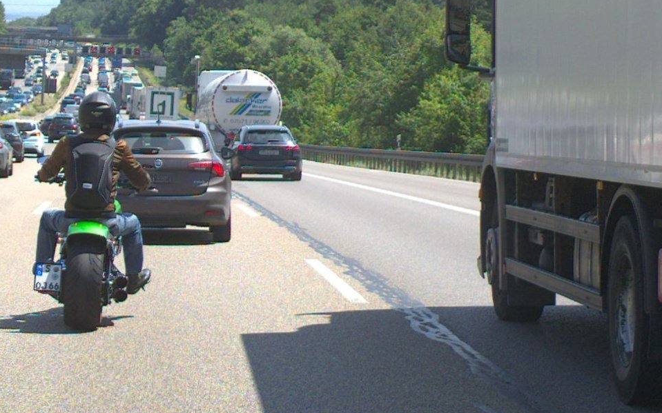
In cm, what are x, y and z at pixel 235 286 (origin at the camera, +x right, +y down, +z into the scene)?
(-84, 70, 2078)

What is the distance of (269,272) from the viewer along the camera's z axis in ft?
74.5

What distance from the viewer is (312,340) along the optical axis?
626 inches

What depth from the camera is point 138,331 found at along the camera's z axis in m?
16.4

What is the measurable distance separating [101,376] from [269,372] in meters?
1.03

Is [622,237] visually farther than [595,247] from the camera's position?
No

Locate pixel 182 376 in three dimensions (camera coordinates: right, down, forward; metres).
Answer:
(-0.85, 0.96, 13.52)

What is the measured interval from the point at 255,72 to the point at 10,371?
6554cm

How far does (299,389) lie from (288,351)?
208 cm

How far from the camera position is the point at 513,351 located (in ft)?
50.3

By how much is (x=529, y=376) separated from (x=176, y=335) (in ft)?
10.2

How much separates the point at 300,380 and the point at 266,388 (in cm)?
45

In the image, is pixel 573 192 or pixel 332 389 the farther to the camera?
pixel 573 192

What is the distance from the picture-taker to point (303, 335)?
16.2m

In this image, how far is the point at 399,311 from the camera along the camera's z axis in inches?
719

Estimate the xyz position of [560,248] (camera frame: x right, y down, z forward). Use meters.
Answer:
(1.55, 0.28, 16.10)

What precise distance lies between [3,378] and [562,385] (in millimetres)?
3176

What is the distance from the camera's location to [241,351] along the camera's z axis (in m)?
15.1

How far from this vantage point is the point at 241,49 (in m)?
79.2

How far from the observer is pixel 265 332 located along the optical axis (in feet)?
54.0

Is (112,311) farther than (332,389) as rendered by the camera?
Yes

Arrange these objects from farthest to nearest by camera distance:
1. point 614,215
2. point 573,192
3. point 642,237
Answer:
point 573,192 > point 614,215 > point 642,237

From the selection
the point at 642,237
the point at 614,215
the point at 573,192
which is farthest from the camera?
the point at 573,192
